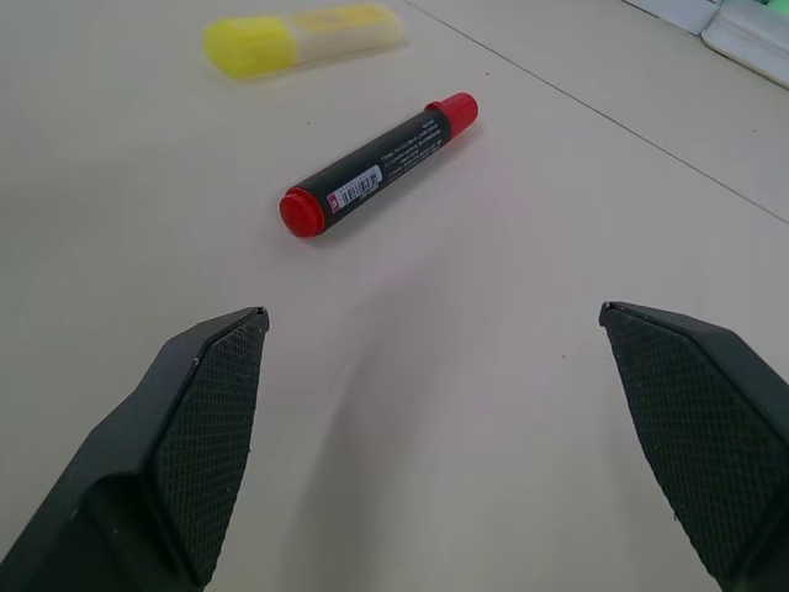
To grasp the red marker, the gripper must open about 1.7cm.
